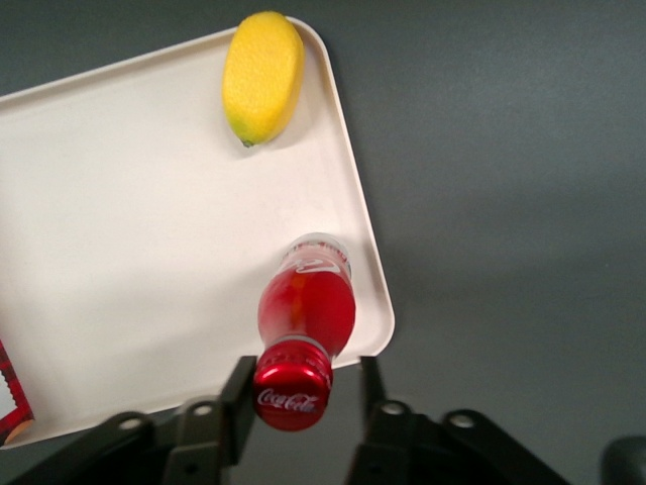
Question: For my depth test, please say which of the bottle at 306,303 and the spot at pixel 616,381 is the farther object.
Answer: the spot at pixel 616,381

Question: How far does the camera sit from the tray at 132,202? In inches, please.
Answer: 11.5 in

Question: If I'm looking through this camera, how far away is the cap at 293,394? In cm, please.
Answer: 13.2 cm

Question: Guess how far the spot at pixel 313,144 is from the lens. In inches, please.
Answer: 11.3 in

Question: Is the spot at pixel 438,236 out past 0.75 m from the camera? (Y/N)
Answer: N

